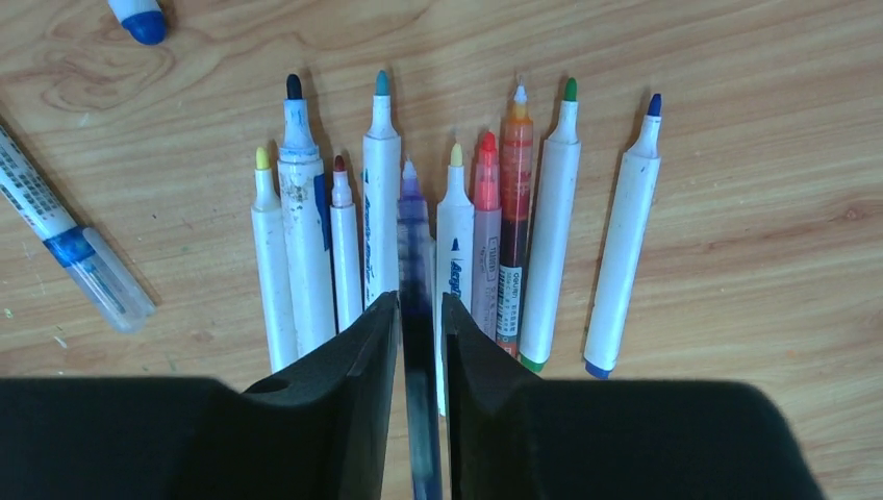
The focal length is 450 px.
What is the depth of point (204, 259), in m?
0.169
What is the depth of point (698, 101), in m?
0.154
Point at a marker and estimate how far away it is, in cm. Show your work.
Position in the image: (638, 167)
Edges: (609, 231), (641, 239)
Span in the image = √((641 − 609)² + (239 − 231)²) = 33 px
Actual span ≈ 1.1 cm
Distance = focal length × actual span ÷ span in the image = 450 × 1.1 ÷ 33 = 15.0 cm
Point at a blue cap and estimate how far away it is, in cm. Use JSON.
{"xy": [145, 25], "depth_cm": 13.0}
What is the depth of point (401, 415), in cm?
20.2
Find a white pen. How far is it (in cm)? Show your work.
Position in the image: (302, 171)
Edges: (283, 217), (328, 212)
Span in the image = √((328 − 283)² + (217 − 212)²) = 45 px
Actual span ≈ 1.5 cm
Distance = focal length × actual span ÷ span in the image = 450 × 1.5 ÷ 45 = 15.0 cm
